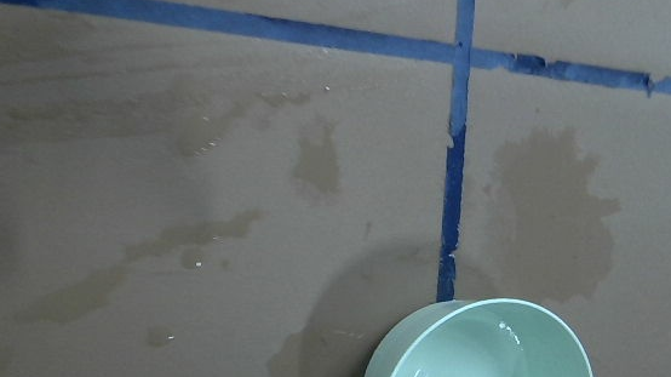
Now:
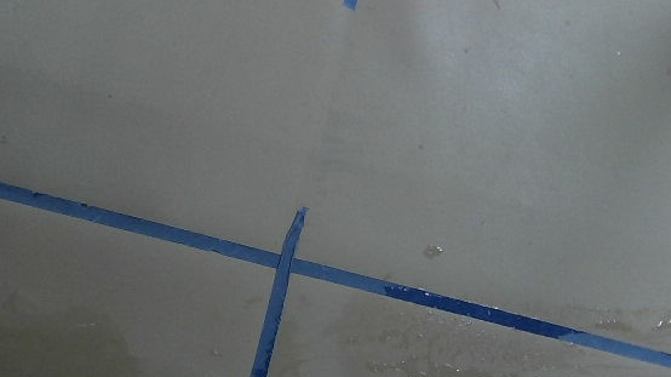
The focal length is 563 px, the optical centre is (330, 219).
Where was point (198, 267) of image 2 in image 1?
out of view
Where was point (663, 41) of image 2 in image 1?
out of view
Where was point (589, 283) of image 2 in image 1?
out of view
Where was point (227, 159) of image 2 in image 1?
out of view
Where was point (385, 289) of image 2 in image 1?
out of view
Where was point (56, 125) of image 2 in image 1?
out of view
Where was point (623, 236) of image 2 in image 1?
out of view
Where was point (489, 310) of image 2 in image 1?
out of view
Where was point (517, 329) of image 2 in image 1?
out of view
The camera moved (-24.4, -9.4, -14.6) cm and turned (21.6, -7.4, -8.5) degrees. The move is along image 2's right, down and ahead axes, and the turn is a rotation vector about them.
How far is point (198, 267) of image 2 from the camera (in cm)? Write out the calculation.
Match in image 1: out of view, so can't triangulate
Depth by eye ~ 36.7 cm
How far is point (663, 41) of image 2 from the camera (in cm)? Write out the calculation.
Match in image 1: out of view, so can't triangulate
Depth by eye ~ 49.0 cm
